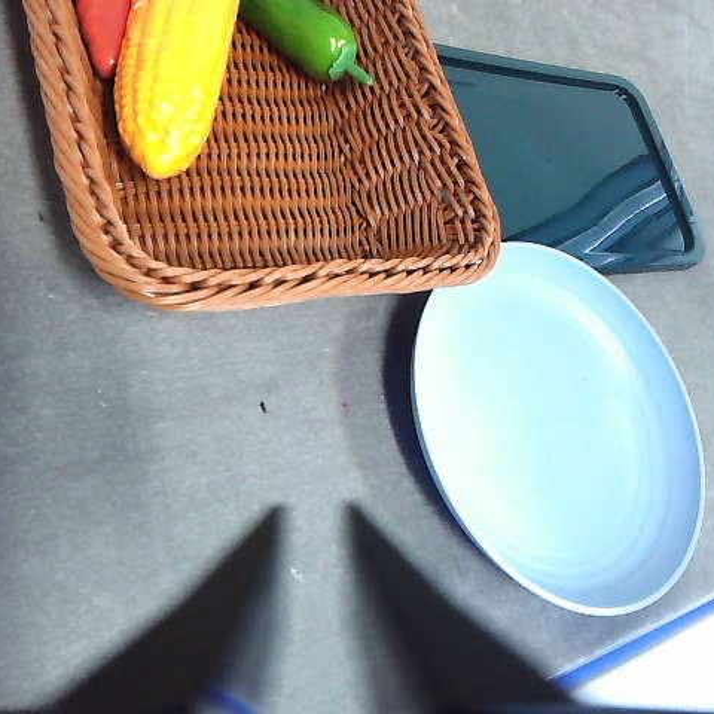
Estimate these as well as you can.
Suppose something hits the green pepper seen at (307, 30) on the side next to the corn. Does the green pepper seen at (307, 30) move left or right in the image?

Right.

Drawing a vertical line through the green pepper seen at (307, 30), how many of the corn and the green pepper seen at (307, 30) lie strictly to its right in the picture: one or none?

None.

